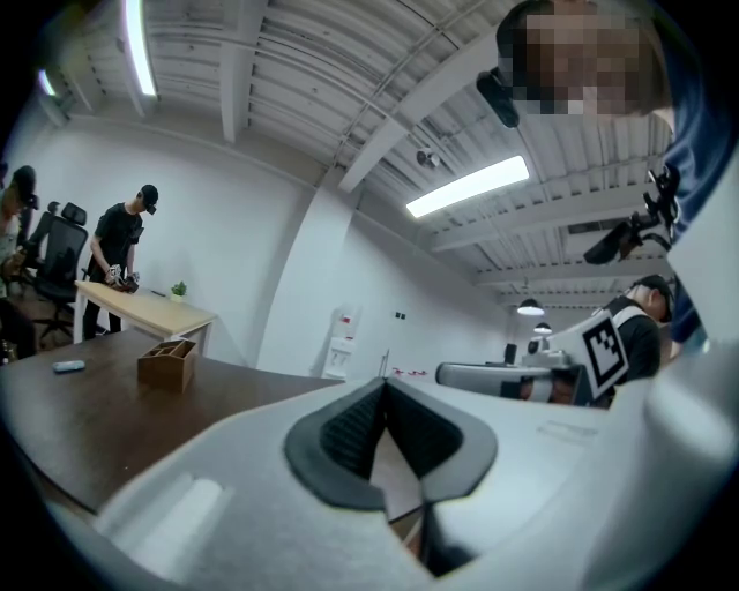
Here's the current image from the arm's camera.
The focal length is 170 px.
Hey, which is nearer the camera, the spot at pixel x=404, y=323 or the spot at pixel x=305, y=193? Answer: The spot at pixel x=305, y=193
What's the straight distance from the spot at pixel x=460, y=297 over to the spot at pixel x=430, y=259? Answer: Approximately 118 centimeters
Check whether the distance from the camera to the spot at pixel x=460, y=297 is below 460 centimeters. Reply YES or NO. Answer: YES
At what distance from the camera does the spot at pixel x=430, y=259 appear? Answer: Approximately 302 centimeters
Next: the spot at pixel x=311, y=176 or the spot at pixel x=422, y=226, which is closer to the camera? Answer: The spot at pixel x=311, y=176
How far is the spot at pixel x=271, y=176 from where the picture was taken? Answer: Approximately 169 centimeters
